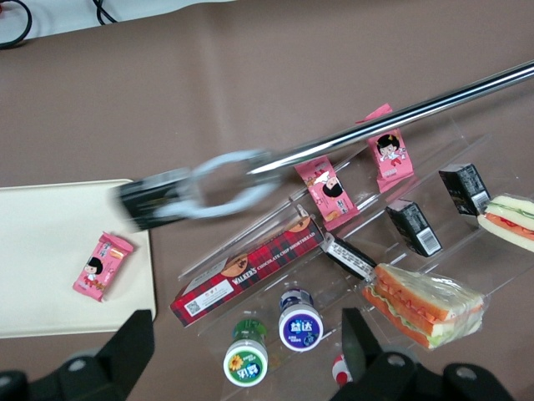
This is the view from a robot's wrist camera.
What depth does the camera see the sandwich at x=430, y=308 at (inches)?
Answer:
12.2 inches, roughly.
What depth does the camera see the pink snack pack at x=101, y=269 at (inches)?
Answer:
21.0 inches, roughly.
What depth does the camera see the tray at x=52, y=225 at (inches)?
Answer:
22.2 inches, roughly.
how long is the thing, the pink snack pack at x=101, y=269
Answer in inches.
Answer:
Around 4.4 inches, longest side.
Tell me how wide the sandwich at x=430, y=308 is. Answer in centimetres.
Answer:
It's about 13.2 centimetres across.
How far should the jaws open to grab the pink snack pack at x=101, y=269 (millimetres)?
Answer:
Probably around 50 millimetres.
